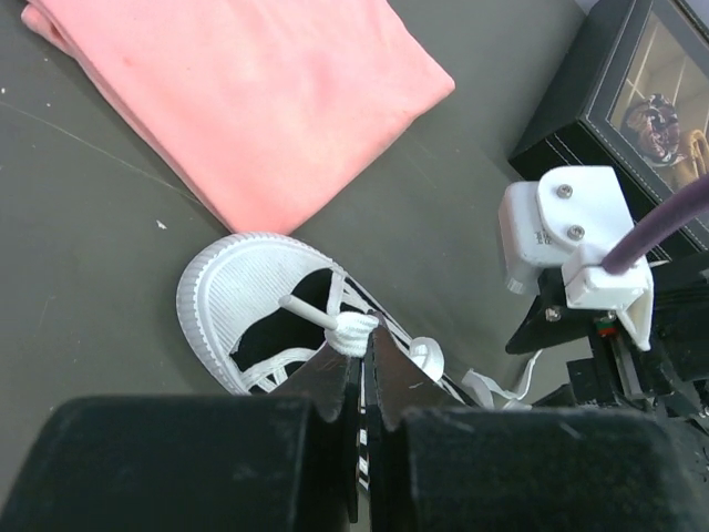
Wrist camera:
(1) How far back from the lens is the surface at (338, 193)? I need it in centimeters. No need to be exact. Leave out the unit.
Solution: 31
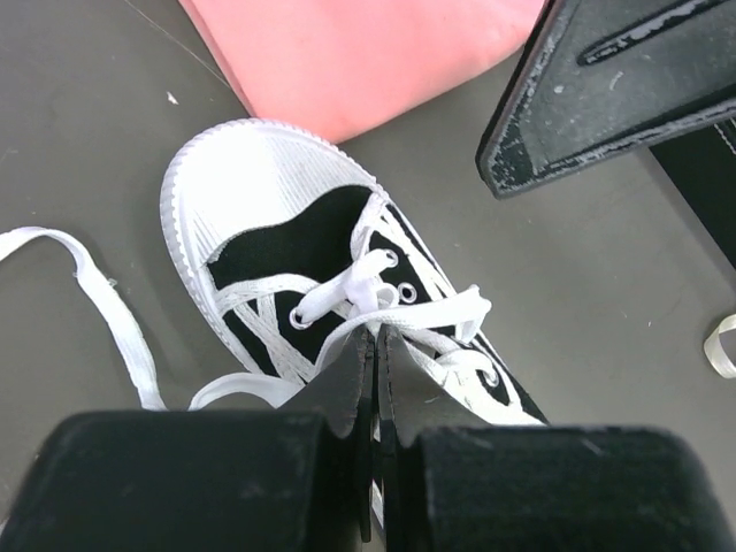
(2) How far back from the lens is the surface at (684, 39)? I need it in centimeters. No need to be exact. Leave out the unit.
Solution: 10
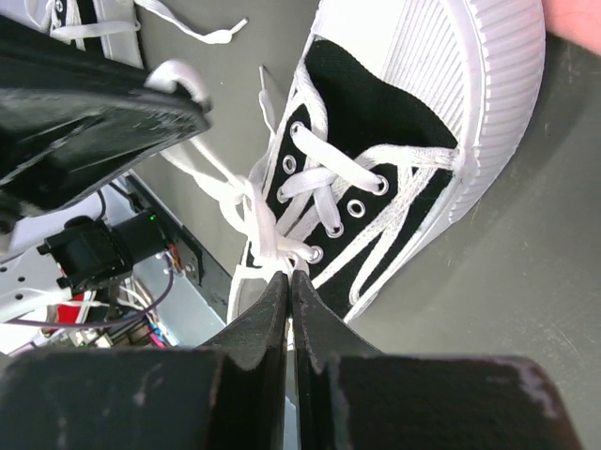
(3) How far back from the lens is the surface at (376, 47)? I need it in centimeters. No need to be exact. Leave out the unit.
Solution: 13
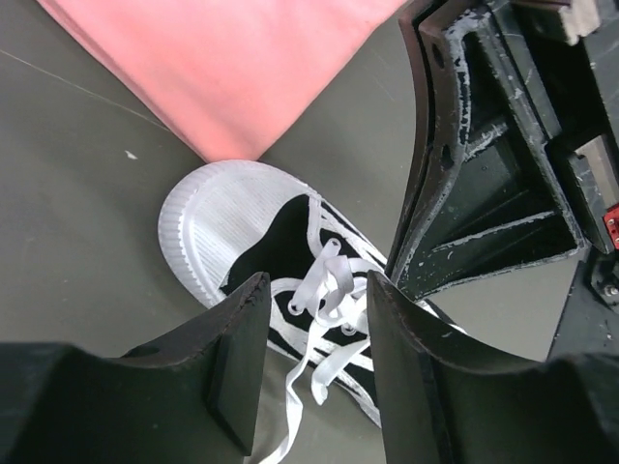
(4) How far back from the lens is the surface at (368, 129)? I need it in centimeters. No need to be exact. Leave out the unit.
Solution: 30
